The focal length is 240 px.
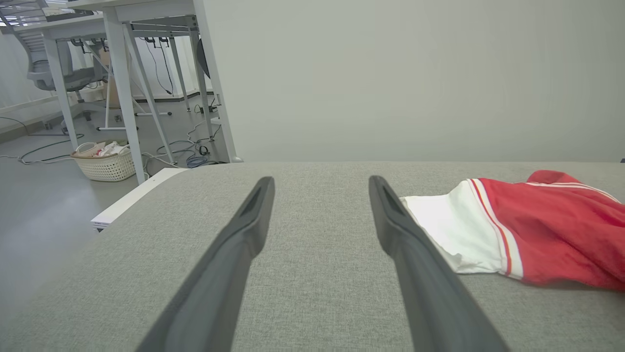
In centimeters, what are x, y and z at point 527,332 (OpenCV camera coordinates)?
(18.3, 13.8, 18.7)

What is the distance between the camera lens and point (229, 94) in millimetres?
704

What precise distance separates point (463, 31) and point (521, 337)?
590 mm

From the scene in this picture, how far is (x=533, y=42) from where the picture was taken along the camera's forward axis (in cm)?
50.6

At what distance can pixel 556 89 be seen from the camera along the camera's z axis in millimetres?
543

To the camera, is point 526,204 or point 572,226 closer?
point 572,226

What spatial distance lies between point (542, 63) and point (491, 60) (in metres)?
0.115

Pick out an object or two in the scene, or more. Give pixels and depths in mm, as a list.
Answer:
- wicker basket (105,164): 1145 mm
- garment (531,234): 245 mm

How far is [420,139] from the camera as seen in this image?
2.188 ft

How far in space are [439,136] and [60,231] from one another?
1.428 metres

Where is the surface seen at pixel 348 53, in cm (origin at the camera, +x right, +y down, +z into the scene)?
(9.6, -28.8, 59.1)

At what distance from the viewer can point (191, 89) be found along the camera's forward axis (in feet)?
8.650

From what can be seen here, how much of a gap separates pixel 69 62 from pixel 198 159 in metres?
1.517

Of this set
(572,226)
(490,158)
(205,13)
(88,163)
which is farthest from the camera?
(88,163)

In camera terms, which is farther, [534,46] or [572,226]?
[534,46]

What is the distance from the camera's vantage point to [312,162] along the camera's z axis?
0.492 m

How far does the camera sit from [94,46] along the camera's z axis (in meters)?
1.854

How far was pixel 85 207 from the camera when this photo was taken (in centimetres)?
104.4
